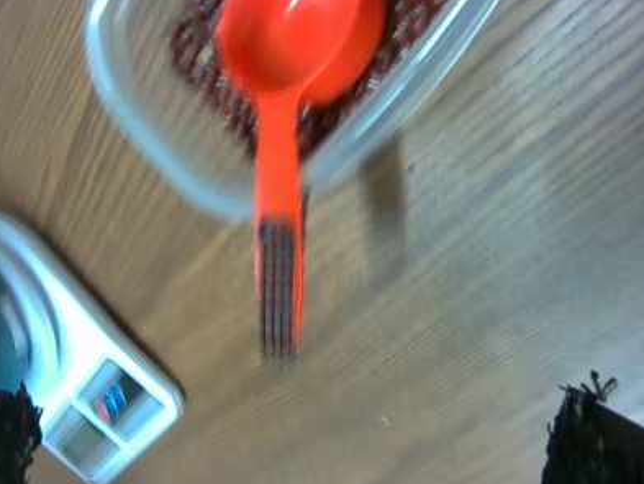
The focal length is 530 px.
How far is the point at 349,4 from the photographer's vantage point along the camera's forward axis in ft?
0.614

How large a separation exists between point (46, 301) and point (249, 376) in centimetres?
14.7

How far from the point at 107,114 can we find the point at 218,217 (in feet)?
0.307

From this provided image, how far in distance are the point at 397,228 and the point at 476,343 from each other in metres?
0.068

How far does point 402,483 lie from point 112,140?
266 millimetres

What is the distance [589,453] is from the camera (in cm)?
8.7

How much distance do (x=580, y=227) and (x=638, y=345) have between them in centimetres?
5.8

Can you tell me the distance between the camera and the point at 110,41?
203 mm

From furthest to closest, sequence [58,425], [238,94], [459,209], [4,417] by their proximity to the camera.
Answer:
[58,425], [459,209], [238,94], [4,417]

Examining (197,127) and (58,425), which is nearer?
(197,127)

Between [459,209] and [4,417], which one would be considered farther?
[459,209]

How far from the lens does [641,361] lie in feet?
0.778

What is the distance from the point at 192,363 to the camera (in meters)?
0.352

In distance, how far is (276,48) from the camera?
204 mm

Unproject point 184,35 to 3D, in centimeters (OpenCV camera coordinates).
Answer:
(-6.1, -9.1, 22.8)

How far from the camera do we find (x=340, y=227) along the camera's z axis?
0.274 metres

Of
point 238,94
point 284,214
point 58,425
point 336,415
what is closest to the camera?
point 284,214

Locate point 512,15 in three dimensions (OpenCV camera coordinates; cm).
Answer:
(7.5, -9.0, 21.1)

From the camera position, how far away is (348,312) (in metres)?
0.290

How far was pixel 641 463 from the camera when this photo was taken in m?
0.075

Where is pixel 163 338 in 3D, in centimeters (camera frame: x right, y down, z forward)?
(-10.8, 6.5, 35.6)

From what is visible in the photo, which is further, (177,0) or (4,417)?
(177,0)

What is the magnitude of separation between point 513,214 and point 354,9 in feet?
0.371
